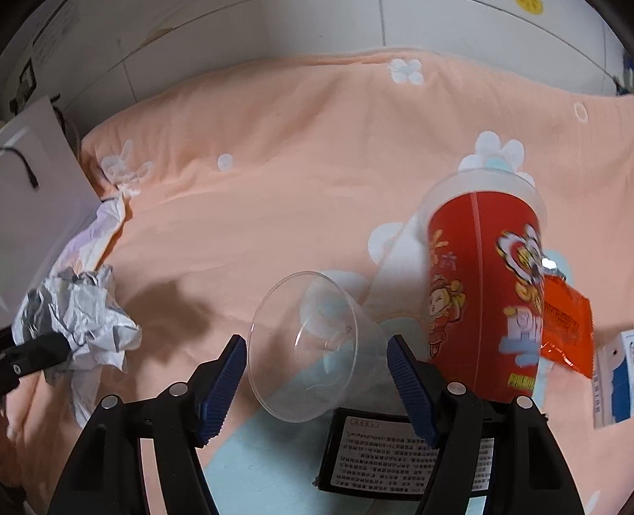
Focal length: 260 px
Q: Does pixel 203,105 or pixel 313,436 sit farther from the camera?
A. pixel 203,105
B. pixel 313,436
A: A.
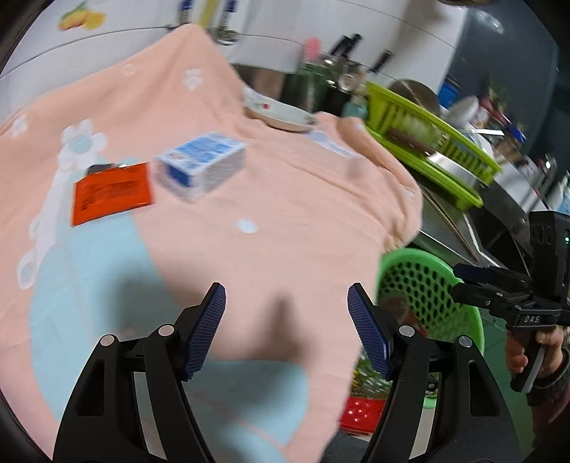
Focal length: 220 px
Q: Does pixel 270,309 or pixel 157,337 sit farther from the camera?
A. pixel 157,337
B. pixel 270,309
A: B.
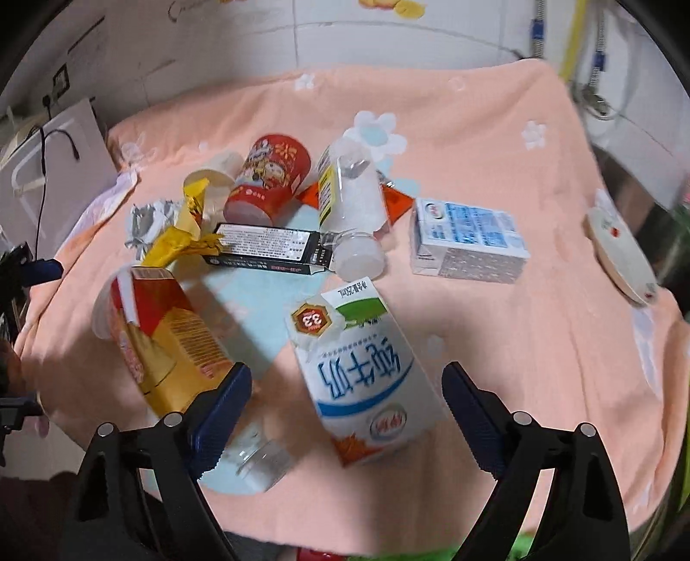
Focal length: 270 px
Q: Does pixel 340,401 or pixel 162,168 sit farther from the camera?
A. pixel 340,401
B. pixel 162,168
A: B.
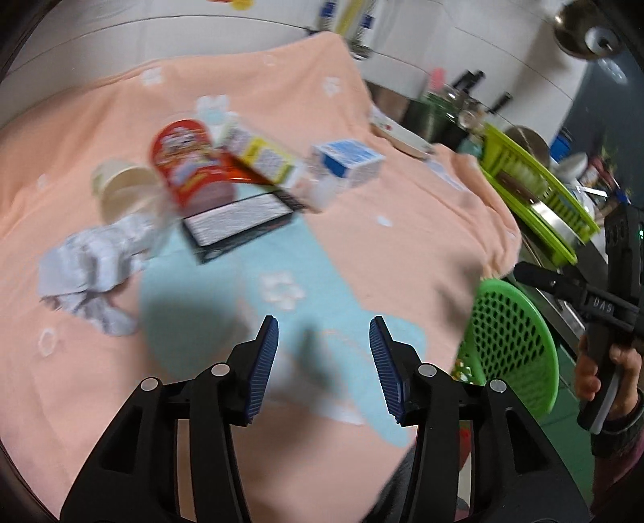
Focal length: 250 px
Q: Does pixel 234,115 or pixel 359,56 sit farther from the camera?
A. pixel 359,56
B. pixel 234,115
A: A.
